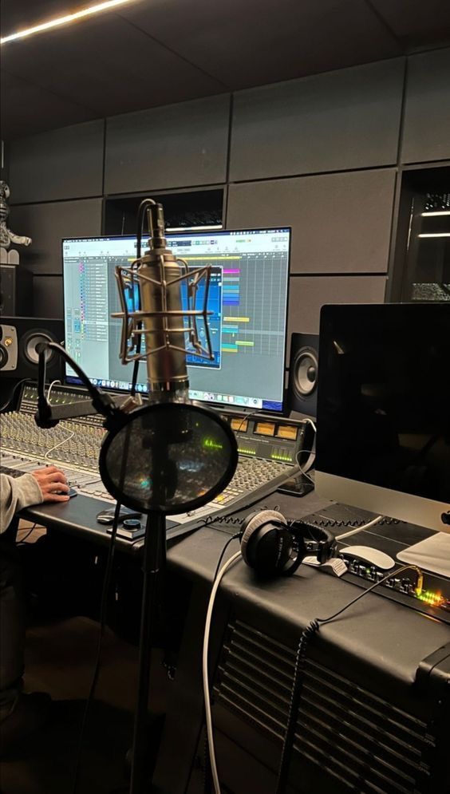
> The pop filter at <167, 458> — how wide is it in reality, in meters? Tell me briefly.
0.15 metres
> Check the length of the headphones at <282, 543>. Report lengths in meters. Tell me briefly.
Estimated 0.16 metres.
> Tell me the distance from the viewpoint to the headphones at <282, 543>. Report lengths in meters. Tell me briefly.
1.26 metres, roughly.
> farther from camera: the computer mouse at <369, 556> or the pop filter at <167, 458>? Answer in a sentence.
It's the computer mouse.
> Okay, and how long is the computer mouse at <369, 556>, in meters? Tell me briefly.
Maybe 0.10 metres.
